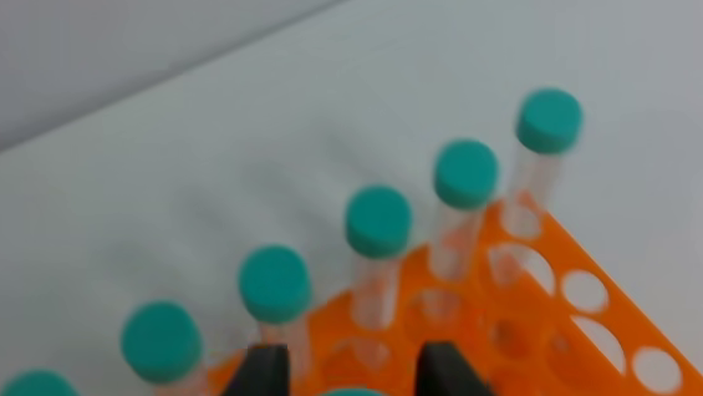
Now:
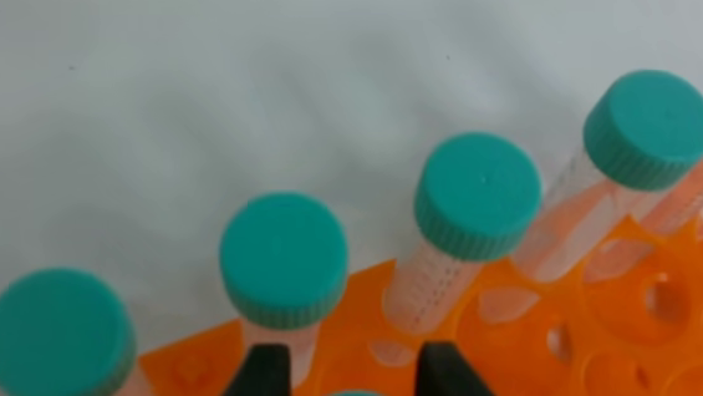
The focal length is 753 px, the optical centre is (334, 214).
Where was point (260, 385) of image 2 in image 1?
on the gripper
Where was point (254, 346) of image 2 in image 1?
on the gripper
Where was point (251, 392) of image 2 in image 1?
on the gripper
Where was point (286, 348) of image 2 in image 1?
on the gripper
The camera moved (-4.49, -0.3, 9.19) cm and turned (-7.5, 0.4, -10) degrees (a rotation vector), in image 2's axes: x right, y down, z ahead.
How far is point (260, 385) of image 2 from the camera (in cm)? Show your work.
Match in image 1: it moves with the camera, so can't triangulate
Depth by eye ~ 10.4 cm
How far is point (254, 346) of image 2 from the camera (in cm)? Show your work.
Match in image 1: it moves with the camera, so can't triangulate
Depth by eye ~ 11.9 cm
